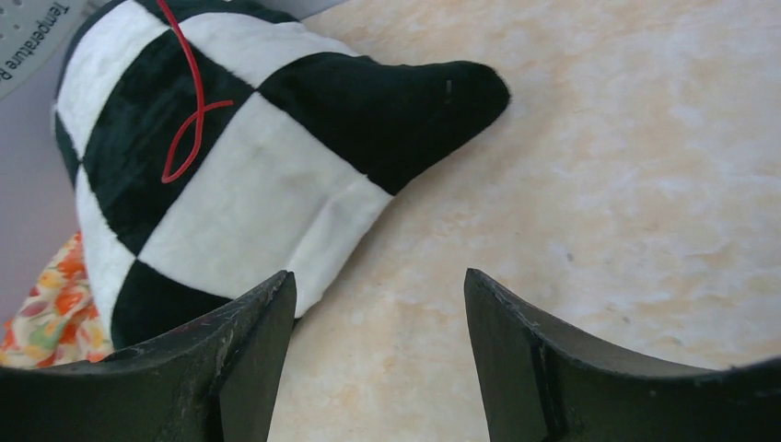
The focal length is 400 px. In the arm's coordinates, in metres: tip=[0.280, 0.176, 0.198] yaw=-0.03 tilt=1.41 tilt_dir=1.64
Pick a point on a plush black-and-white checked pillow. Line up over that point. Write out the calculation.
Plush black-and-white checked pillow: pixel (337, 124)
Where the gripper would land: (516, 359)
Offset right in the image ≈ -0.071 m
Offset up in the image ≈ 0.151 m
Image right, in the arm's axes = (cos(yaw), sin(yaw)) = (cos(-0.03), sin(-0.03)) = (1.000, -0.030)
Image up, in the arm's axes = (-sin(yaw), cos(yaw)) = (0.030, 1.000)
Move = offset right × image right + offset up × image up = -0.071 × (1.000, -0.030) + 0.151 × (0.030, 1.000) = (-0.066, 0.153) m
Goal = tip + move = (0.280, 0.176) + (-0.066, 0.153) = (0.214, 0.329) m
Length of the move = √((-0.066)² + 0.153²) = 0.167 m
Already lined up (within 0.02 m)? 0.167 ≥ 0.02, so no
